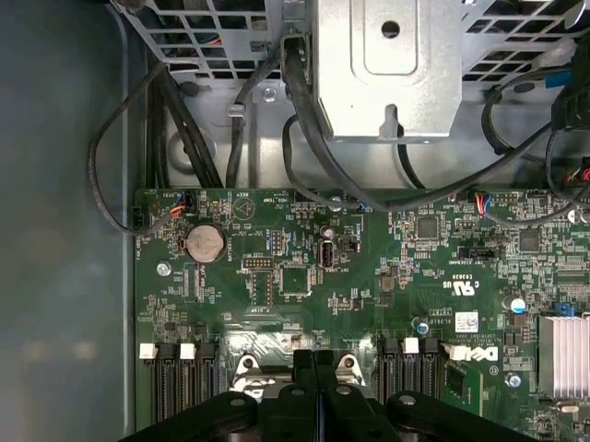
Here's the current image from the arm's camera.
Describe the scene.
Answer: A green circuit board sits inside an open metal computer chassis, with black cables running across the top. Black gripper fingers reach in from the bottom edge. A plain gray surface fills the left side.
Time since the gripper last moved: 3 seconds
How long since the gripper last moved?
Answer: 3 seconds
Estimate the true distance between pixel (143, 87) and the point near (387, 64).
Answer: The estimated distance from the point near (387, 64) to pixel (143, 87) is 12.4 centimeters.
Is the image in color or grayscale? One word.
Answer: Color
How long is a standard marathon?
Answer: About 42.2 kilometers
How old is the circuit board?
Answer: I can't tell its age from a photo.
